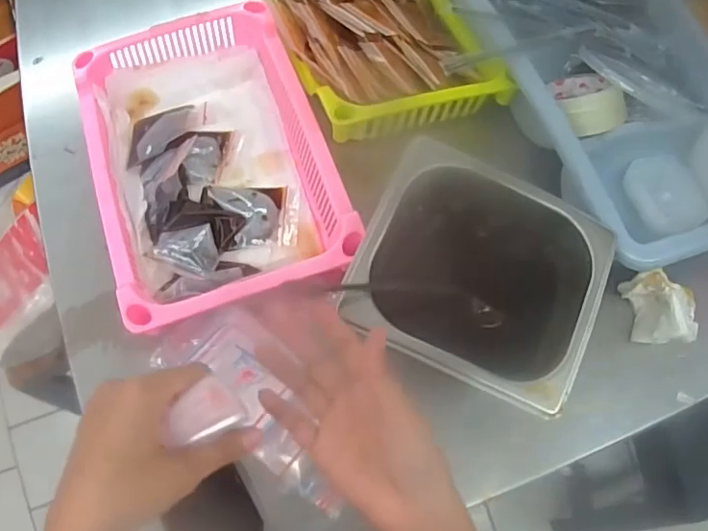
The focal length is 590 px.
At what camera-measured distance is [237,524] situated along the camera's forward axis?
0.427 metres

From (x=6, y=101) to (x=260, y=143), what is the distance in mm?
456

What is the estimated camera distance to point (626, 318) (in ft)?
1.709

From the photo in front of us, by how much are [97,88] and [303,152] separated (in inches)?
8.24

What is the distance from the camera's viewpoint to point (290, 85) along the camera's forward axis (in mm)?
536

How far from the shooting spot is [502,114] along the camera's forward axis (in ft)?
1.930

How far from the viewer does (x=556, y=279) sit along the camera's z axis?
0.464m

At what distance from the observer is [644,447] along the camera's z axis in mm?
884

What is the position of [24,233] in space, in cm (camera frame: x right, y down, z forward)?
(-42.6, -6.1, 69.1)

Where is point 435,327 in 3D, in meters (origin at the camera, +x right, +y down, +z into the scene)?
(0.068, 0.051, 0.493)

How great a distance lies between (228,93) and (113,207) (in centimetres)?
16.9

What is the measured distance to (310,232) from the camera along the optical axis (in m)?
0.507

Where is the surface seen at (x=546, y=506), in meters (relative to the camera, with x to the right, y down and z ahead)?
(0.439, 0.520, 1.195)

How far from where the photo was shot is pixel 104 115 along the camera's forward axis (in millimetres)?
513

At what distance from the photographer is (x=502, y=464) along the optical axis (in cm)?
46.1
